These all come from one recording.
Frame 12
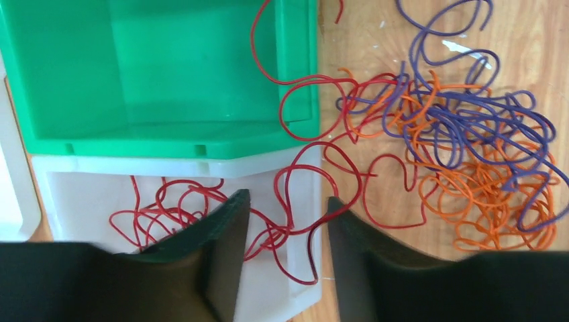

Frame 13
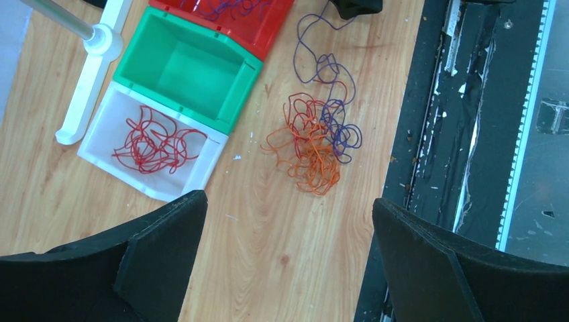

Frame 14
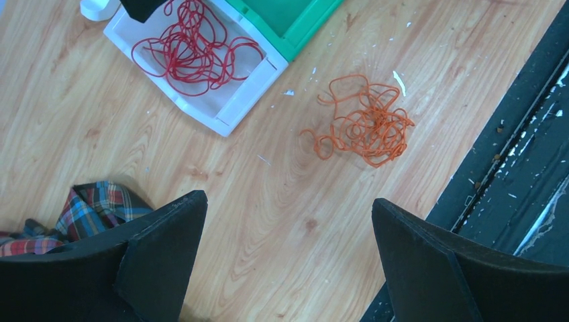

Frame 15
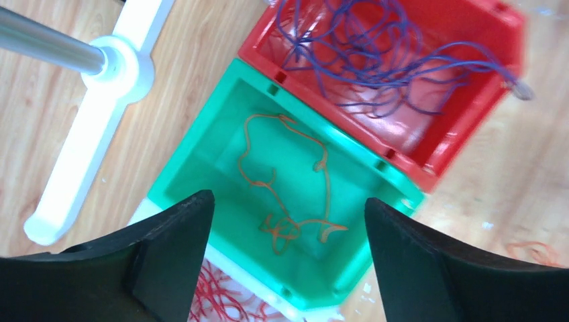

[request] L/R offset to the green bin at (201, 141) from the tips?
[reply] 6.4 cm to the left
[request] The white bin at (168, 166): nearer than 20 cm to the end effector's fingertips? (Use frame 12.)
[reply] yep
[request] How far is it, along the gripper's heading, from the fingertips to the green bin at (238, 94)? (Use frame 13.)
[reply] 26.8 cm
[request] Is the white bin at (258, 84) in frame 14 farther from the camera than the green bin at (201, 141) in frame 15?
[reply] yep
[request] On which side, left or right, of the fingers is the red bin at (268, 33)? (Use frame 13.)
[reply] left
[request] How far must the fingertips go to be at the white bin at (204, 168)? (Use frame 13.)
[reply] 30.2 cm
